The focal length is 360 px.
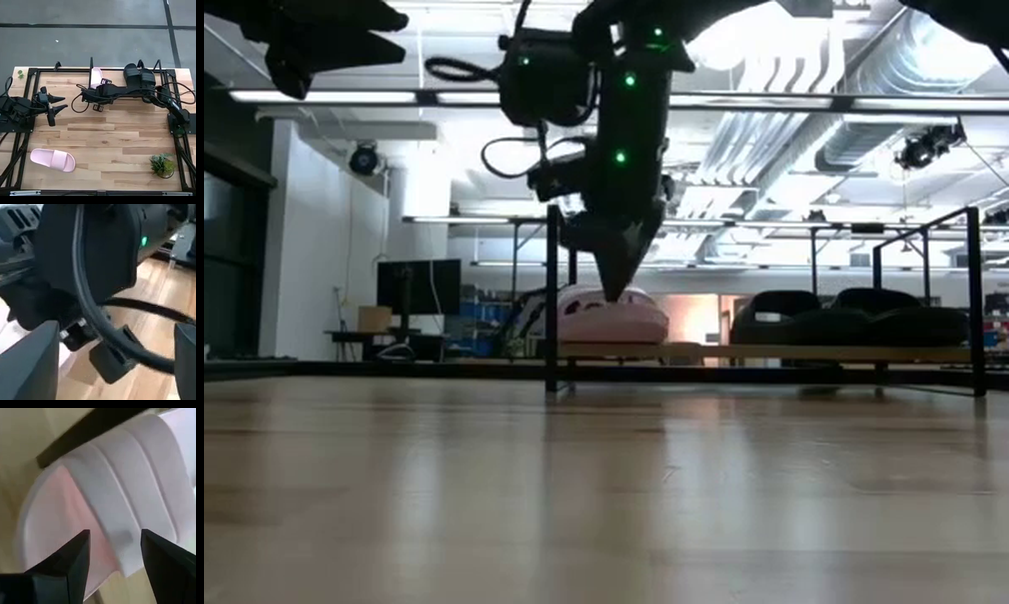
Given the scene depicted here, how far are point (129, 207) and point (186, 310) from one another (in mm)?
466

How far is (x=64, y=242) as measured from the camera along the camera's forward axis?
7.64 inches

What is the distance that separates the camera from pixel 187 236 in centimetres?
80.1

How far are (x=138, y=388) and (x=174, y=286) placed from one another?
10.84 inches

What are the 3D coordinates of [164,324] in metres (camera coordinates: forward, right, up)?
(0.577, 0.107, -0.036)

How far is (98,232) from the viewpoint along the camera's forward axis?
0.609 feet

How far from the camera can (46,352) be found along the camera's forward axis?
8.6 cm

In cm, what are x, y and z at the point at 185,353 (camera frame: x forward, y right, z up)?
(9.3, 2.3, -1.3)

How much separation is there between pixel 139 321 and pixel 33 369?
50.5 cm

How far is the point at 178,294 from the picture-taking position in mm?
657

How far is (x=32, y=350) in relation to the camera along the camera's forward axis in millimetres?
86

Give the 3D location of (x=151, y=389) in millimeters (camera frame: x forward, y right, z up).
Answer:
(461, 68, -111)

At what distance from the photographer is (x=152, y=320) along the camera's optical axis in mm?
582

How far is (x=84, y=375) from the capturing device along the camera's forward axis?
46.7cm

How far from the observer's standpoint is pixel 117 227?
180 mm
